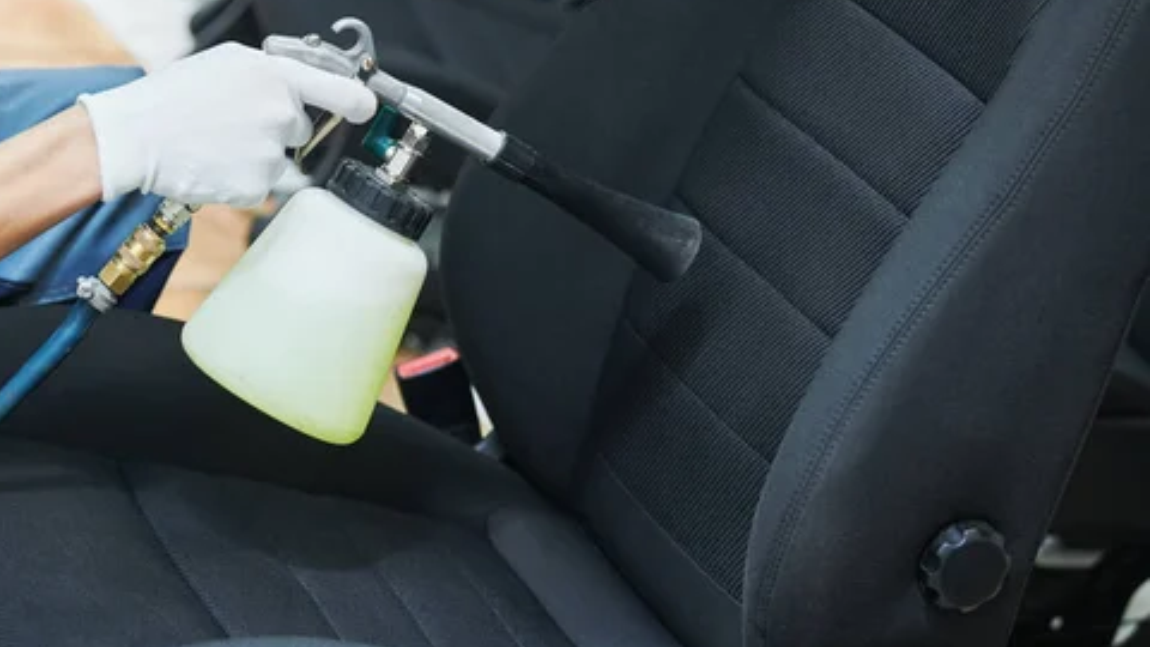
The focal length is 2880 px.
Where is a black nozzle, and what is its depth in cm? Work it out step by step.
Position in the image: (609, 212)
Edges: (499, 154), (693, 259)
Size in the image = √((693 - 499)² + (259 - 154)²) = 221 px
True size ≈ 11.2 cm
Depth = focal length · true size / size in the image = 2880 · 11.2 / 221 = 146.0 cm
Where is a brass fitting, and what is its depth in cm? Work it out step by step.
Position in the image: (144, 248)
Edges: (109, 288), (185, 204)
Size in the image = √((185 - 109)² + (288 - 204)²) = 113 px
True size ≈ 5.6 cm
Depth = focal length · true size / size in the image = 2880 · 5.6 / 113 = 142.7 cm
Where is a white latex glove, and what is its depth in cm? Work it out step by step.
Position in the image: (214, 125)
Edges: (99, 152), (370, 92)
Size in the image = √((370 - 99)² + (152 - 92)²) = 278 px
True size ≈ 13.6 cm
Depth = focal length · true size / size in the image = 2880 · 13.6 / 278 = 140.9 cm
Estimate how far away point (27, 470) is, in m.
1.458
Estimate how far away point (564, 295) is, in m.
1.543
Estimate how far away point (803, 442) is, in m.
1.340
